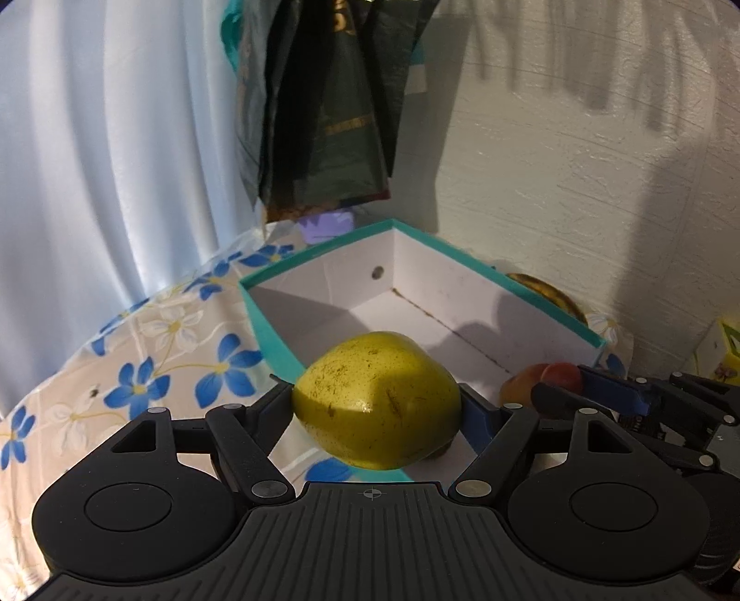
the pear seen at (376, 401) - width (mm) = 52
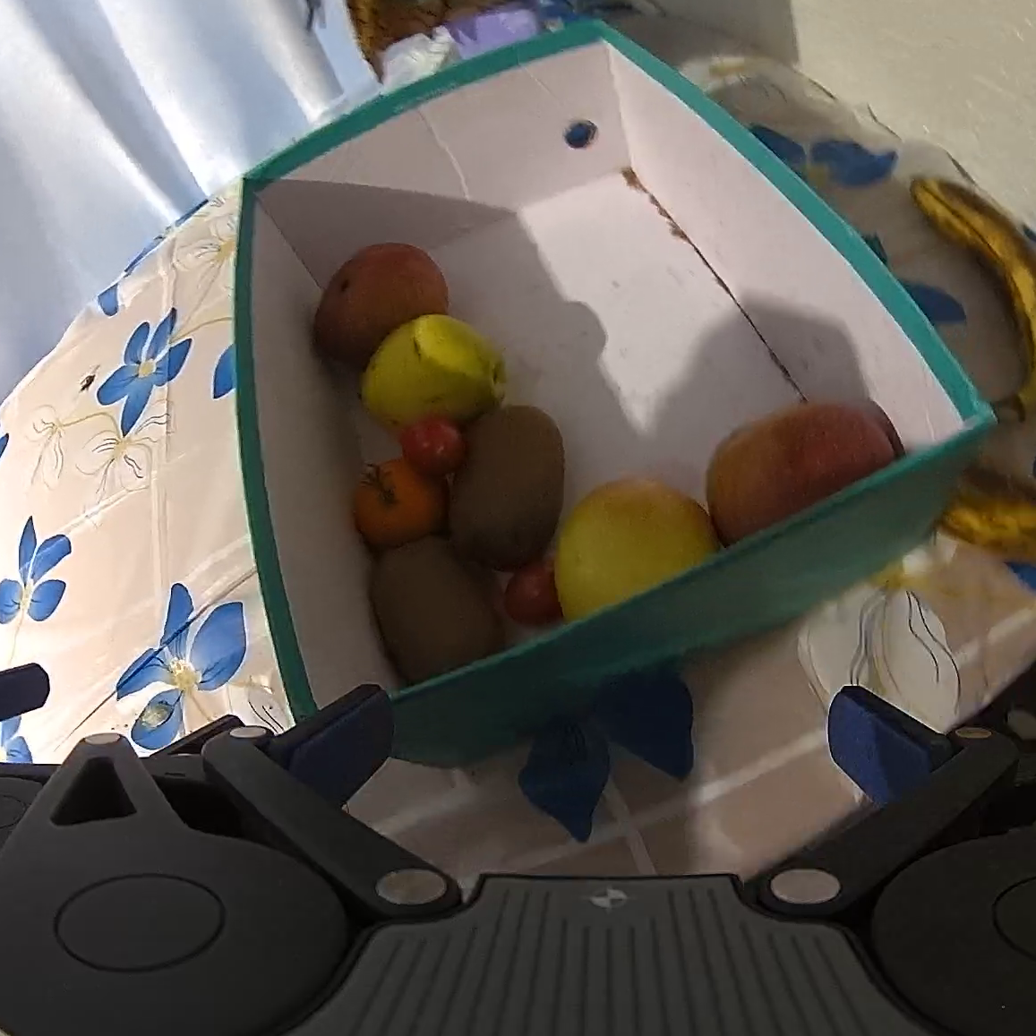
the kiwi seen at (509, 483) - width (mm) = 44
